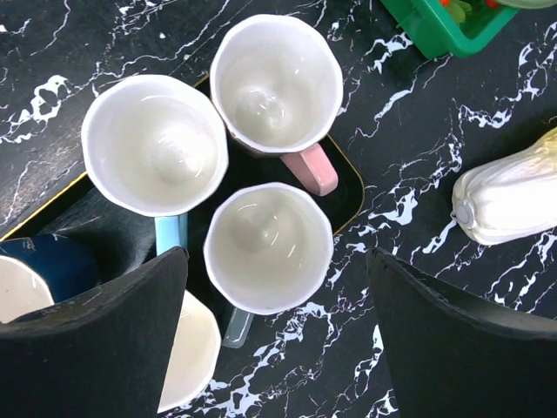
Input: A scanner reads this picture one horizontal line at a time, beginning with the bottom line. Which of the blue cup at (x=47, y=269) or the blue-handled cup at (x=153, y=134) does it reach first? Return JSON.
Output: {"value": "the blue cup"}
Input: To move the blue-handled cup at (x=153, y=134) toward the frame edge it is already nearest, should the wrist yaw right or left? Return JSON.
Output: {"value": "right"}
